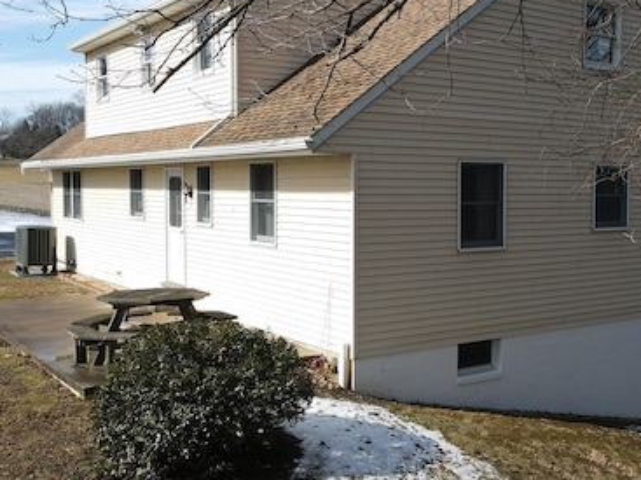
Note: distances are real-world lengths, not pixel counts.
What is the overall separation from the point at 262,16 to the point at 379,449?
4.36 m

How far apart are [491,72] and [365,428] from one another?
18.5 ft

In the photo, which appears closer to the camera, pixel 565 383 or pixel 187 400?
pixel 187 400

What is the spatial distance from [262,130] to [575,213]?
16.2 ft

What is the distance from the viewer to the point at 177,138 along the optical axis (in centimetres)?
1438

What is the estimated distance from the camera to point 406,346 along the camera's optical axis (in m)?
10.7

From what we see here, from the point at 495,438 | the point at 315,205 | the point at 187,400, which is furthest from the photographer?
the point at 315,205

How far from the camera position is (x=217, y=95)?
1387 centimetres

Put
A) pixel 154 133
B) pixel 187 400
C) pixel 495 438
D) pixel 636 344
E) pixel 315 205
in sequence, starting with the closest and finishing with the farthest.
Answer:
pixel 187 400 < pixel 495 438 < pixel 315 205 < pixel 636 344 < pixel 154 133

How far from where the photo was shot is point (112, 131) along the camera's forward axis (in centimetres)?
1879

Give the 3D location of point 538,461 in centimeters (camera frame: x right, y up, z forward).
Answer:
(235, -239, 851)

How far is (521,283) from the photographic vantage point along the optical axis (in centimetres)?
1172

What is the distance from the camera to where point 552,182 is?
1195 centimetres

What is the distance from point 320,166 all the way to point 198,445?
511cm

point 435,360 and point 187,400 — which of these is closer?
point 187,400

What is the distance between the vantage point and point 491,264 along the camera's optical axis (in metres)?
11.4

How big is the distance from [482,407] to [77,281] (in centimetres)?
1133

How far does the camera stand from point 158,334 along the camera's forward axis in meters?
7.26

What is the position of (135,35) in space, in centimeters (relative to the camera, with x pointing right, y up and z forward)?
(-347, 387, 1575)

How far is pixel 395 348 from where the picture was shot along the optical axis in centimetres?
1063

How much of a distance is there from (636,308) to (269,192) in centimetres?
640

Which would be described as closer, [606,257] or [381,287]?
[381,287]

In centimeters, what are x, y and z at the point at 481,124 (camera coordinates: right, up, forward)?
(228, 164, 1127)
